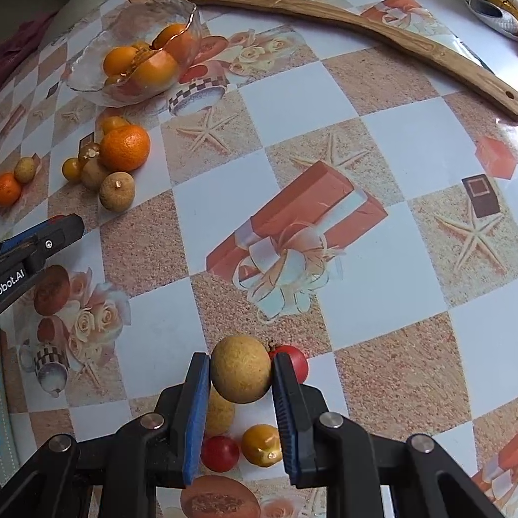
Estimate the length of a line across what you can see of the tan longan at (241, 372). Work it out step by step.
Real size ≈ 2.7 cm
Edge pixels: (241, 334), (241, 403)
Apparent size = 403 − 334 = 69 px
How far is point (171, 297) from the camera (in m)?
0.184
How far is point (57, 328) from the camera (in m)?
0.214
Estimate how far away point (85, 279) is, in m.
0.210
